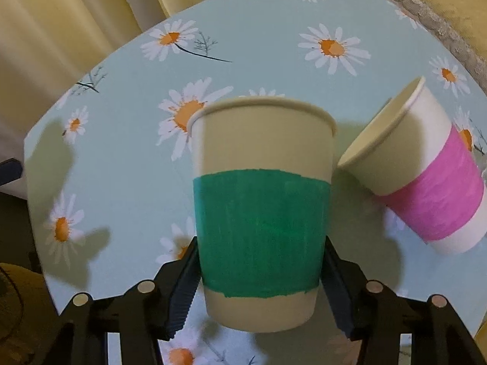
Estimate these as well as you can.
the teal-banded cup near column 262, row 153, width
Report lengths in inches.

2.2 in

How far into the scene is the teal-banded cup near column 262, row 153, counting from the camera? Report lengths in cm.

8.2 cm

